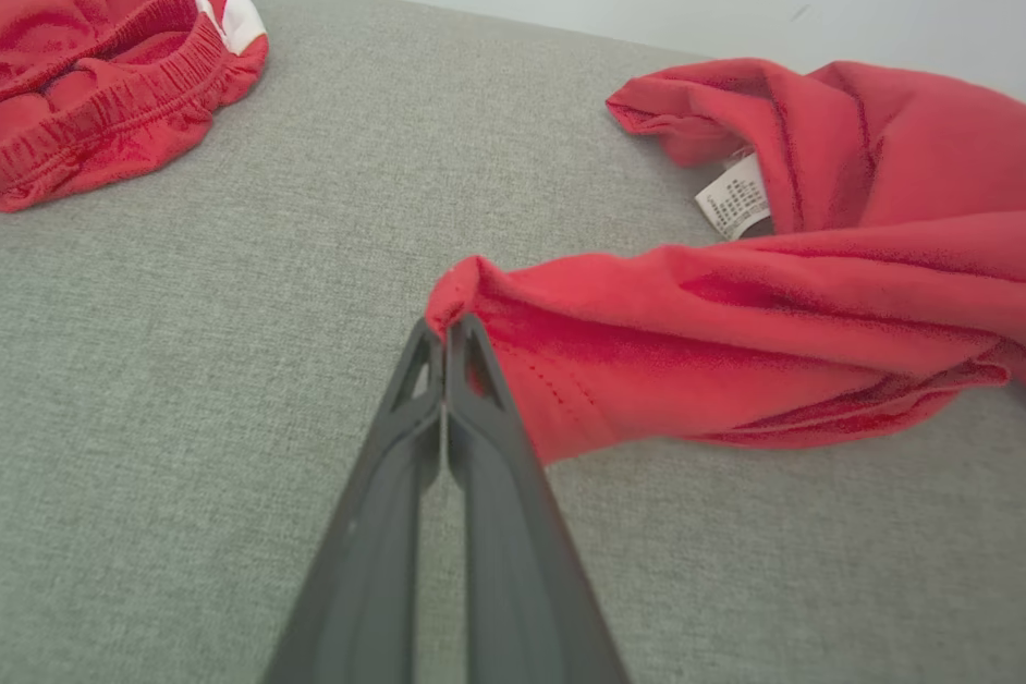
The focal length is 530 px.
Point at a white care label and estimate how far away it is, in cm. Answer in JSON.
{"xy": [731, 200], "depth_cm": 22.3}
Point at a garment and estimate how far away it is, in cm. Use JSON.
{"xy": [940, 279], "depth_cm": 12.5}
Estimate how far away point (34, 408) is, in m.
0.155
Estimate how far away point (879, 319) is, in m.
0.131
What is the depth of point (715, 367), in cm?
13.3
